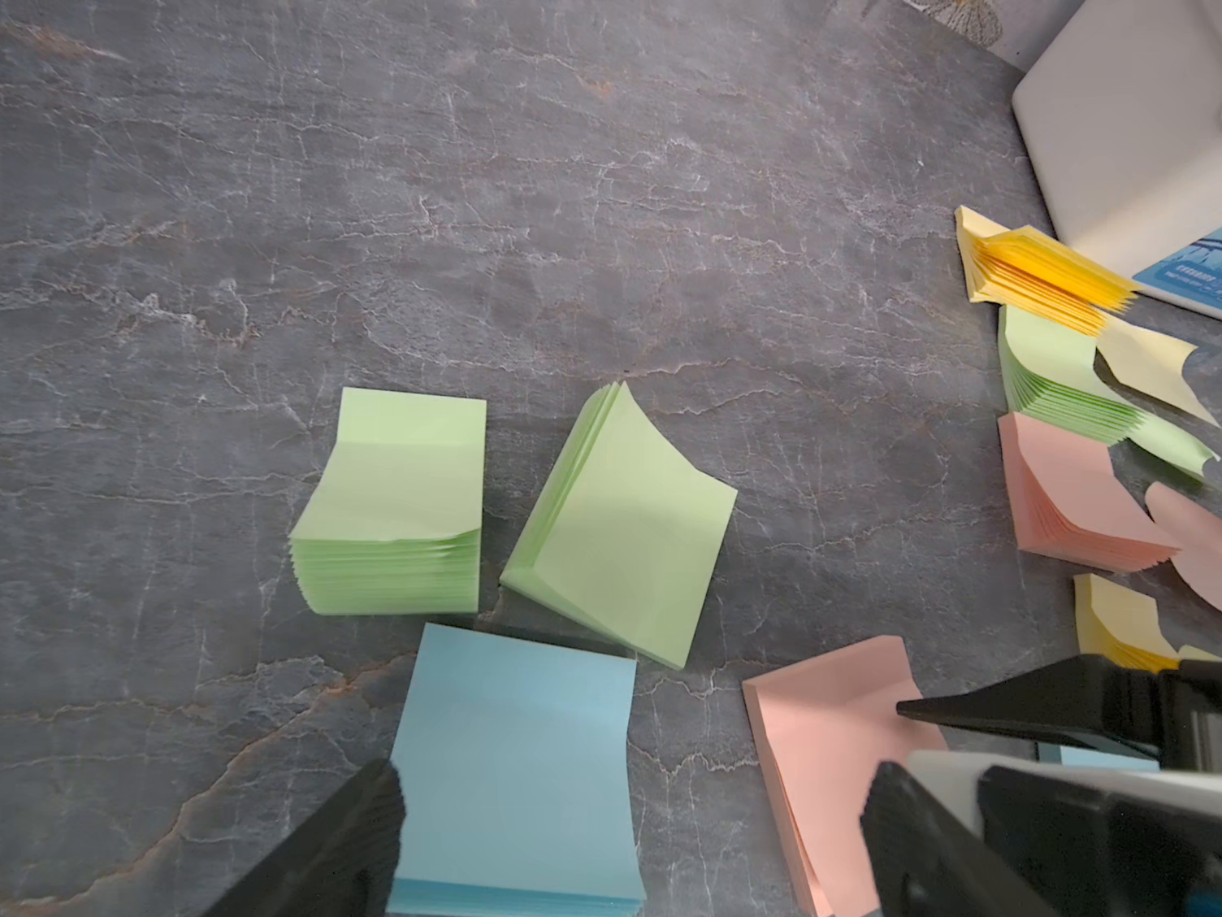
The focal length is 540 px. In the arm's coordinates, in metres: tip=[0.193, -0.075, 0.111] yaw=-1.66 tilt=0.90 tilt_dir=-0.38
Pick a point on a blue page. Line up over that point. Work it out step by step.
Blue page: at (512, 760)
Where the gripper would land: (529, 757)
Error right in the image ≈ -0.005 m
Error up in the image ≈ -0.001 m
Image right, in the arm's axes = (cos(yaw), sin(yaw)) = (cos(-1.66), sin(-1.66)) = (-0.089, -0.996)
Image up, in the arm's axes = (-sin(yaw), cos(yaw)) = (0.996, -0.089)
Move = error right * image right + error up * image up = -0.005 * (-0.089, -0.996) + (-0.001) * (0.996, -0.089) = (-0.001, 0.005) m
New position = tip + move = (0.193, -0.075) + (-0.001, 0.005) = (0.192, -0.070) m
Distance to move = sqrt((-0.001)^2 + 0.005^2) = 0.005 m
Lined up before the move (within 0.02 m)? 0.005 < 0.02, so yes
